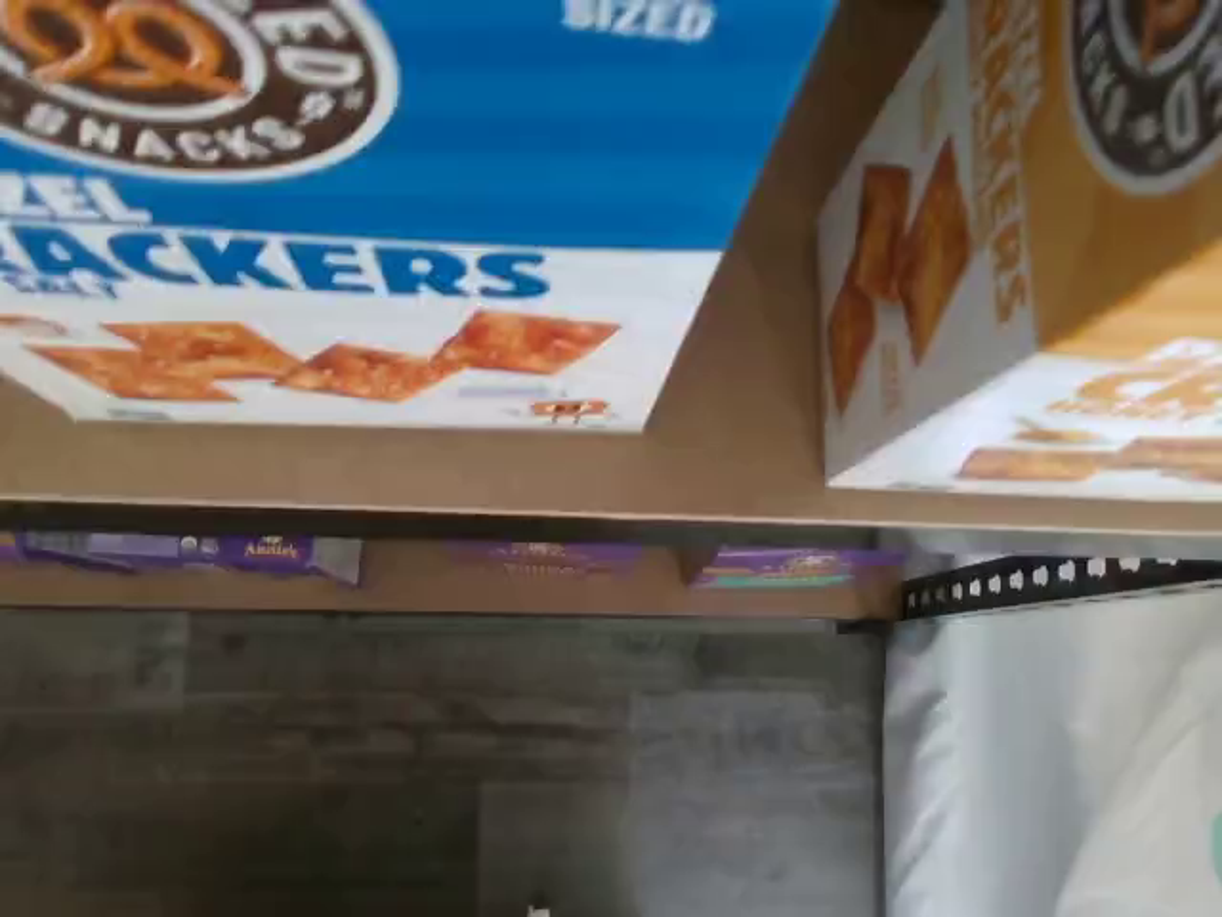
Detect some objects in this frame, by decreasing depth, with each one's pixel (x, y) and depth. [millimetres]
- purple snack box: [529, 558], 820 mm
- purple snack box: [728, 568], 812 mm
- purple snack box: [335, 558], 805 mm
- orange cracker box: [1020, 255], 172 mm
- blue cracker box: [371, 213], 152 mm

